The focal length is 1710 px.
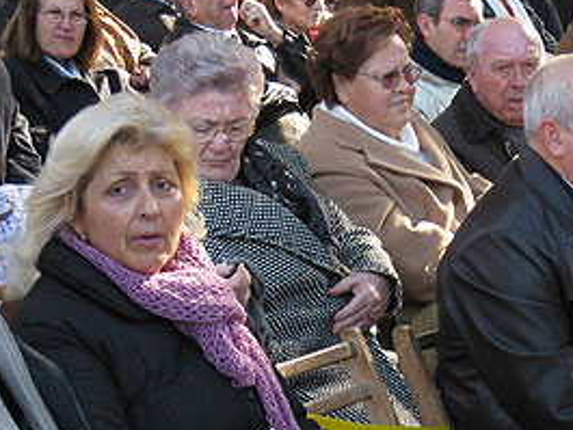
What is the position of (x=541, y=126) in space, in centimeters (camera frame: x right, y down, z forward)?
(63, -22, 420)

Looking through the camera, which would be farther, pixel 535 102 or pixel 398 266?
pixel 398 266

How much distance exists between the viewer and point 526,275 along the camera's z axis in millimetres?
3962

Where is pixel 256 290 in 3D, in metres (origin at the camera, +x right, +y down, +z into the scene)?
(-0.07, 0.18, 4.14)

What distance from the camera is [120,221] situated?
11.9 ft

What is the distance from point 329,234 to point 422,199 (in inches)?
24.0

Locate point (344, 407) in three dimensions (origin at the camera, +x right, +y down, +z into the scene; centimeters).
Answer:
(14, 47, 416)

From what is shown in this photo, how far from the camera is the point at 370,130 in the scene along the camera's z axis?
531 cm

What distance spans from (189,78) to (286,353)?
2.75 feet

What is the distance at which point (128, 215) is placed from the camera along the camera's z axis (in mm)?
3639

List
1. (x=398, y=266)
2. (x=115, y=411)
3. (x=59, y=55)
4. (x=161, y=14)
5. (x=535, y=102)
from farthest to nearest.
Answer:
(x=161, y=14)
(x=59, y=55)
(x=398, y=266)
(x=535, y=102)
(x=115, y=411)

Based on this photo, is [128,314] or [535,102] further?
[535,102]

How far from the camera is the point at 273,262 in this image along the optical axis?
4481 mm

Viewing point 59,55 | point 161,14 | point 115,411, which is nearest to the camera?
point 115,411

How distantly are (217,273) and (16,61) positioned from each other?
124 inches

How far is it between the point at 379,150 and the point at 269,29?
2.56m

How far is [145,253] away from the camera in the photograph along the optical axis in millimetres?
3636

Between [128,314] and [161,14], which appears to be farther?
[161,14]

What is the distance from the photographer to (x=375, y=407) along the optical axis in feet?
13.7

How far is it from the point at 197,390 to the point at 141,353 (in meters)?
0.14

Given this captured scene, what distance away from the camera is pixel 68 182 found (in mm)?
3627

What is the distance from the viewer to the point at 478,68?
19.4 feet

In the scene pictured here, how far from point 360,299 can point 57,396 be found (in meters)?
1.44
